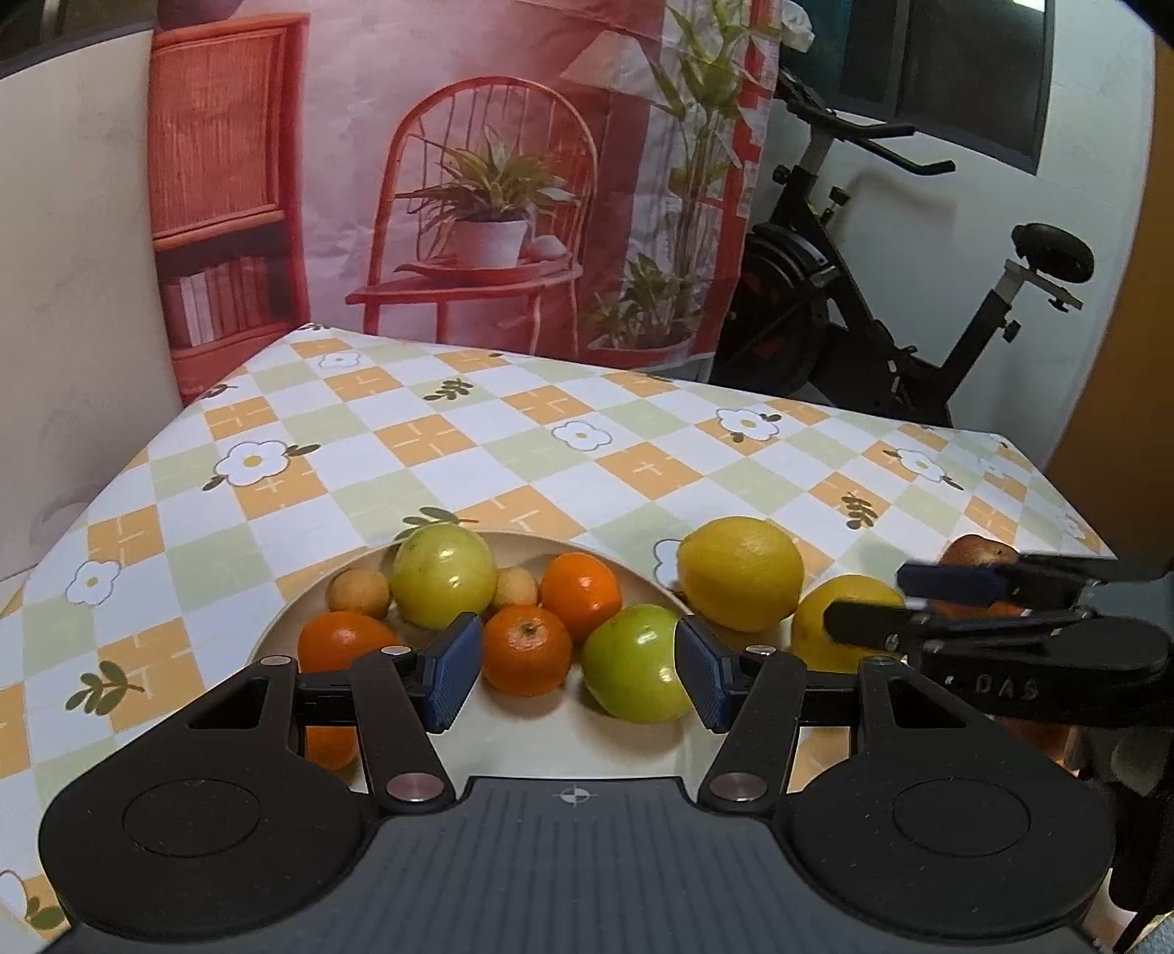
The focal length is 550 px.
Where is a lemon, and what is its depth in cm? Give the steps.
Pixel: (739, 568)
Endpoints: (740, 516), (740, 631)
Apparent span = 631 − 516 = 115 px
Real span ≈ 5.5 cm
Distance = focal length × real span / apparent span = 550 × 5.5 / 115 = 26.3 cm
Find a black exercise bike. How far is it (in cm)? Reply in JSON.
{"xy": [780, 343], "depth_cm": 134.6}
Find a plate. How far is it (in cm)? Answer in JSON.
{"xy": [556, 733], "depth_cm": 20.6}
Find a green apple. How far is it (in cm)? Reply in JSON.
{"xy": [629, 674], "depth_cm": 19.4}
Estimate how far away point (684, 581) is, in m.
0.263
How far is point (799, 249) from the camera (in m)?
1.207
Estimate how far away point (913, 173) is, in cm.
110.7
